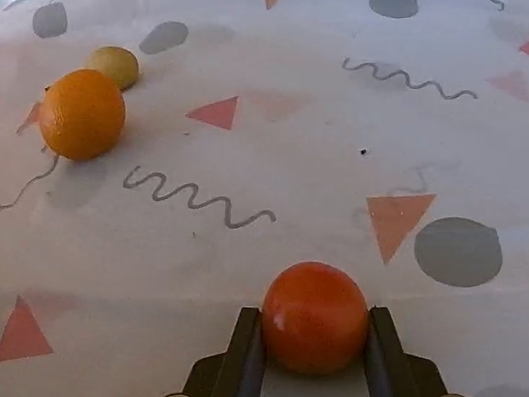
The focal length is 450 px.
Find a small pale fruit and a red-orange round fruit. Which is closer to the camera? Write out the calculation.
Small pale fruit: pixel (119, 63), depth ≈ 20.2 cm
Red-orange round fruit: pixel (313, 309), depth ≈ 10.8 cm
Comparison: 10.8 < 20.2
Closer to the camera: red-orange round fruit
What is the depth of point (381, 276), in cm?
13.6
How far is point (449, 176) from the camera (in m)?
0.164
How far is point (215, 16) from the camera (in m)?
0.249
